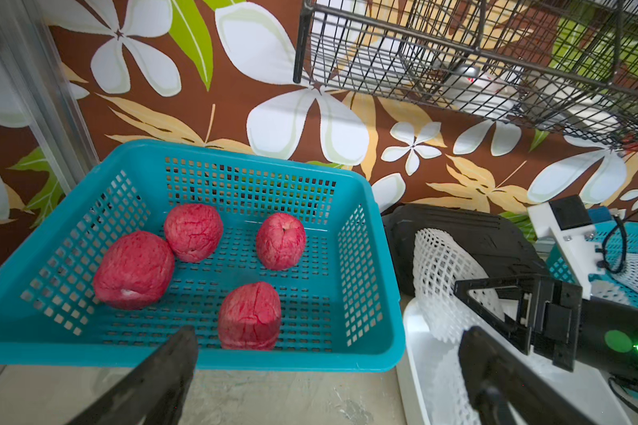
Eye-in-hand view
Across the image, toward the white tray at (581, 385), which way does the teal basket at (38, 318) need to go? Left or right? right
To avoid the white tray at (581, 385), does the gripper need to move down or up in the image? up
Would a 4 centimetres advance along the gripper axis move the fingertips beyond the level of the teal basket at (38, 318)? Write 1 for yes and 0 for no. 0
